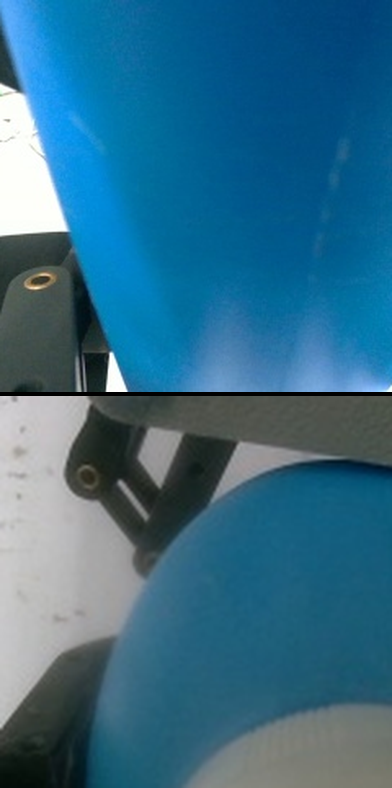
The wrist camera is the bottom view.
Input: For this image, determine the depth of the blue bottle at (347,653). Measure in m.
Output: 0.071 meters
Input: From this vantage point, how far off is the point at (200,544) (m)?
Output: 0.084 meters
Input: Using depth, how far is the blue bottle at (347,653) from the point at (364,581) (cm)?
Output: 0.9 centimeters
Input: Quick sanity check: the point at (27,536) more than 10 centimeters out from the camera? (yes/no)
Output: yes
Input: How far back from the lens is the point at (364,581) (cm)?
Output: 7.5 centimeters
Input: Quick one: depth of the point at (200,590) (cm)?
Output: 8.0 centimeters
